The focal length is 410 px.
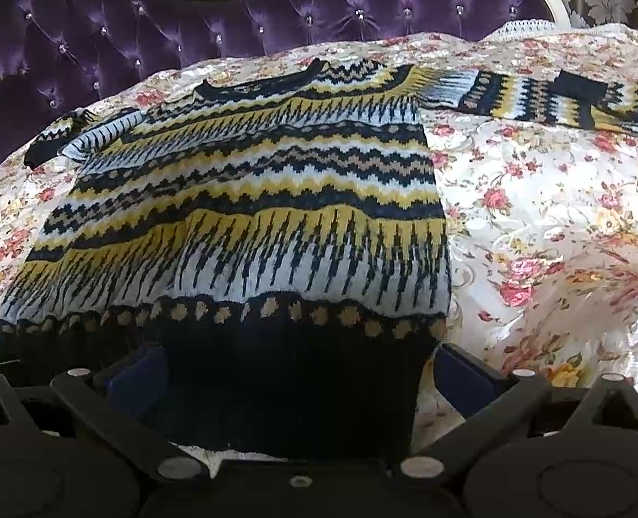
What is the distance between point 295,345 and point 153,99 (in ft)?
1.873

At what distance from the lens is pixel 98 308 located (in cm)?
25.1

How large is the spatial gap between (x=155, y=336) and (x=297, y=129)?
250mm

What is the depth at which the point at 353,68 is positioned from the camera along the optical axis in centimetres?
50.7

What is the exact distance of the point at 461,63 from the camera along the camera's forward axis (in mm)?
514

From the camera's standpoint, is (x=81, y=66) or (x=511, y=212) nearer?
(x=511, y=212)

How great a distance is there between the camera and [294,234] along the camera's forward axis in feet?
0.860

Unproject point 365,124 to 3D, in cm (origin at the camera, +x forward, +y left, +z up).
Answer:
(38.3, -4.6, 13.1)

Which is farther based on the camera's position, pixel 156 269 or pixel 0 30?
pixel 0 30

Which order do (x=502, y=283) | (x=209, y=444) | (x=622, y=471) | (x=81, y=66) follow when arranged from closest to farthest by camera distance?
1. (x=622, y=471)
2. (x=209, y=444)
3. (x=502, y=283)
4. (x=81, y=66)

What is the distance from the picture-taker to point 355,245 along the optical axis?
25.2cm

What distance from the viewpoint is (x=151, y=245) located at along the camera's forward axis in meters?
0.299

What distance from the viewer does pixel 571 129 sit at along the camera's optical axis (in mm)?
343

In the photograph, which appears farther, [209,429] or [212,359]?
[212,359]

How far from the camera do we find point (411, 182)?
1.030 ft

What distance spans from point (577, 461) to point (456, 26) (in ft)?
2.535

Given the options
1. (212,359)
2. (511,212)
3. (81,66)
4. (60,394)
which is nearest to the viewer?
(60,394)

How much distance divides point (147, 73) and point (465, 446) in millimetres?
926

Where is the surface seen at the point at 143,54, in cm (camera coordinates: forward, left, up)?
(75.3, 37.7, 44.4)

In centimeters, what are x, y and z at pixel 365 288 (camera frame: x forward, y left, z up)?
(22.8, -2.6, -1.6)

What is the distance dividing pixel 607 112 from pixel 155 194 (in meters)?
0.464

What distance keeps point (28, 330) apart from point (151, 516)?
277mm

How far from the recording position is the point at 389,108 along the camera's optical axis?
405 mm
